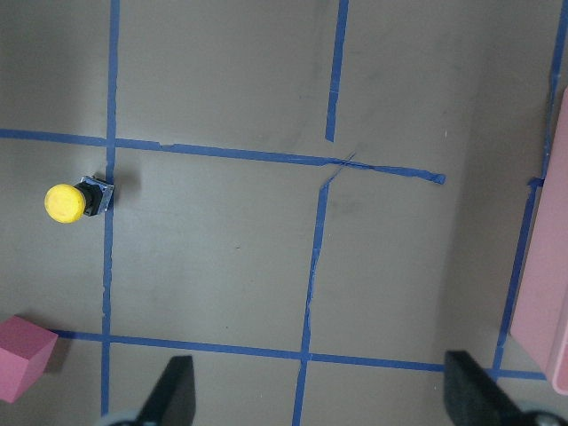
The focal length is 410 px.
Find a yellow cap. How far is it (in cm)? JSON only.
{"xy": [66, 203], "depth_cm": 39.5}
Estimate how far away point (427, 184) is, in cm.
46.6
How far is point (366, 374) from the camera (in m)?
0.506
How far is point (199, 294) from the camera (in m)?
0.490
